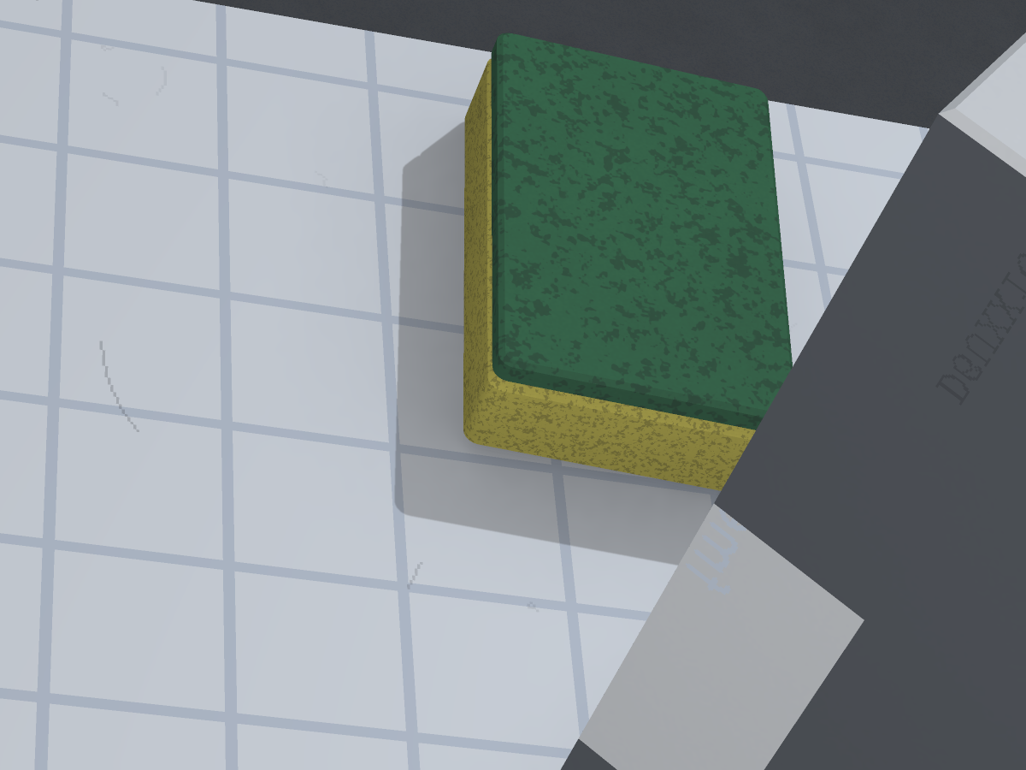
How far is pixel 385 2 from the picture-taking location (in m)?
1.60

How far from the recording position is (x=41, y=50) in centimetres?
59.7

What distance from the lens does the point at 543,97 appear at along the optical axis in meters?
0.59

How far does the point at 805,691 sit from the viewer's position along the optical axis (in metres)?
0.28

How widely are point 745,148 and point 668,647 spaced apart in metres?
0.33

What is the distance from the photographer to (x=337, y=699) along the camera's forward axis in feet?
1.69

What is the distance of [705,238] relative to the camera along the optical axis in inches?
22.88

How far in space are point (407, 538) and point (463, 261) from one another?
0.244 ft

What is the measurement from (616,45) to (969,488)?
4.588 ft

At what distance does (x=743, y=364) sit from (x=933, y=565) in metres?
0.30

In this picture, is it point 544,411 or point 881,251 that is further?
point 544,411

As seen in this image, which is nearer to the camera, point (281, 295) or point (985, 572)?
point (985, 572)

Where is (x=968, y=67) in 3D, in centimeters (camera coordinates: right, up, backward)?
(26.7, 18.6, -171.8)

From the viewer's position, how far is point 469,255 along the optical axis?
58.7 centimetres

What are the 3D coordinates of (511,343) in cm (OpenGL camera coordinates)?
(0.0, 0.8, -54.7)

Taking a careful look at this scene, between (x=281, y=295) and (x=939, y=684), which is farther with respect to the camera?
(x=281, y=295)

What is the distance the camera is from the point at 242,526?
53.4 cm

